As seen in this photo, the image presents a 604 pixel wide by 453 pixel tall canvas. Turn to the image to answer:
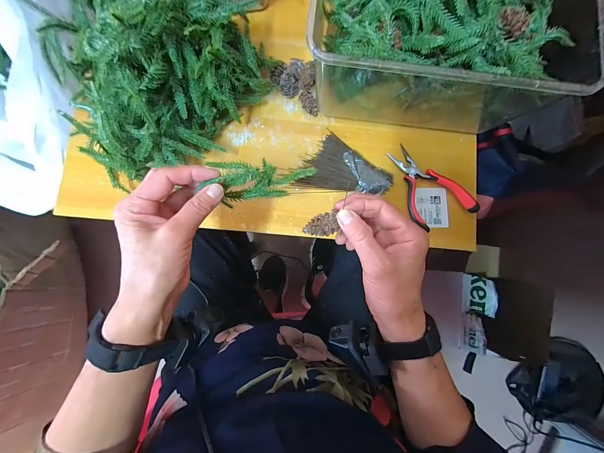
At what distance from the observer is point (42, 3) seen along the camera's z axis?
347 millimetres

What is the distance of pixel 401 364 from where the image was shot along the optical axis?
24.8 cm

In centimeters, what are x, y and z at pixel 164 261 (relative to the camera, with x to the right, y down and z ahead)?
(-10.7, 2.8, 20.0)

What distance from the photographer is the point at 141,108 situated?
0.925 feet

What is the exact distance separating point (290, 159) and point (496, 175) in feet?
1.579

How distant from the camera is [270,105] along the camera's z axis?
1.268 ft

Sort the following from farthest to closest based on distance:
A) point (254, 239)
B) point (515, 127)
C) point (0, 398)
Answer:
point (254, 239) > point (515, 127) > point (0, 398)

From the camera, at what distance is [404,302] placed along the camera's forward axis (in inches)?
8.52

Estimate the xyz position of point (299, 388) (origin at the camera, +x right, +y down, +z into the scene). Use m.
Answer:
(-0.003, 0.173, 0.275)

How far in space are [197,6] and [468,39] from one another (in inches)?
10.91

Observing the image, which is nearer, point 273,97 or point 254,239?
point 273,97

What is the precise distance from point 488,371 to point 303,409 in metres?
0.914

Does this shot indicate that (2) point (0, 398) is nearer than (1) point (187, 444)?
No

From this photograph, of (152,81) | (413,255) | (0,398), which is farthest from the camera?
(0,398)

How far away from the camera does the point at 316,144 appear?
1.244 ft

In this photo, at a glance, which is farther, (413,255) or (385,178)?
(385,178)

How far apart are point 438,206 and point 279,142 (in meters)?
0.253

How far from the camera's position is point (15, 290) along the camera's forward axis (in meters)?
0.410

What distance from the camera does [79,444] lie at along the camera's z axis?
0.698 ft

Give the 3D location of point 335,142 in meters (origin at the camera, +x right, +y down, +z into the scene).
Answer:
(0.049, -0.125, 0.378)

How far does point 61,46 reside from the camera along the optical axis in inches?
12.70

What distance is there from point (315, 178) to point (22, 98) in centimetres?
40.1

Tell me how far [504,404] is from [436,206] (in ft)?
2.888
